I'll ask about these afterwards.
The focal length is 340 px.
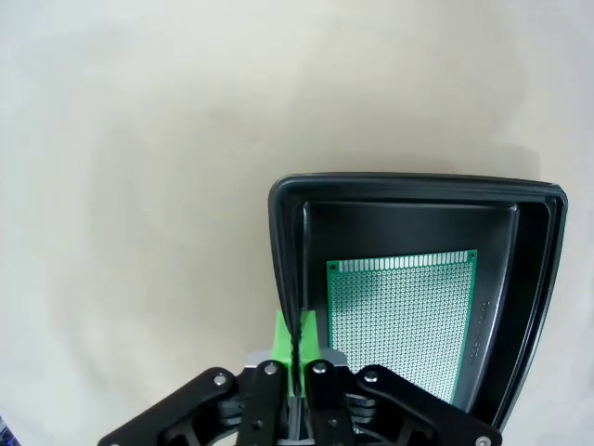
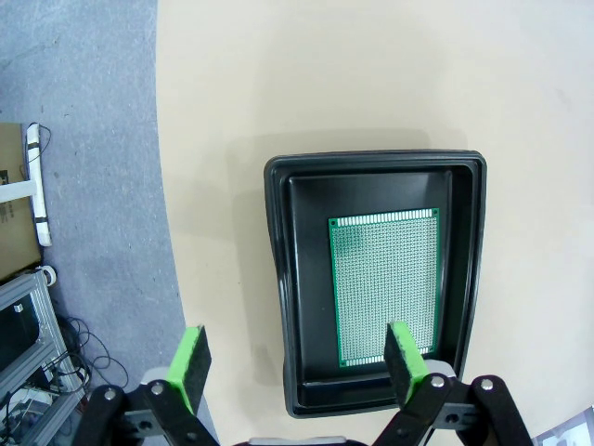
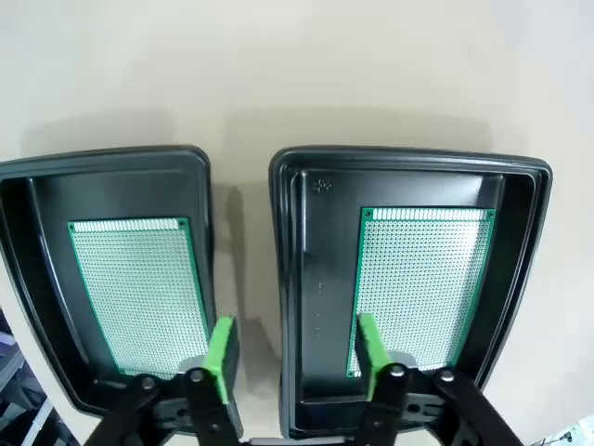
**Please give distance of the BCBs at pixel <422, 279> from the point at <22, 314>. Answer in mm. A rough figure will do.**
290

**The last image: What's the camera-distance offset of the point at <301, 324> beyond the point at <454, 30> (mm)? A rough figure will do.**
57

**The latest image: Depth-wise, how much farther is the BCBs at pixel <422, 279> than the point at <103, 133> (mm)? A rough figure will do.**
37

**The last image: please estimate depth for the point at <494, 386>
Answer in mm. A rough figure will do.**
229

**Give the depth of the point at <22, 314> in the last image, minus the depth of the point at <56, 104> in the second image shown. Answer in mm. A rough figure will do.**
-752

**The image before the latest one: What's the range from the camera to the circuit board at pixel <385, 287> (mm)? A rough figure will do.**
232

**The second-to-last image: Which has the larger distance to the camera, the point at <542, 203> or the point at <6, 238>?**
point at <6, 238>

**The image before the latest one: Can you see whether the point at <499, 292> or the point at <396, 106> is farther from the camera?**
point at <499, 292>

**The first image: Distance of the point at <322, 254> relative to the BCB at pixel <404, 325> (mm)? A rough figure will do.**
58

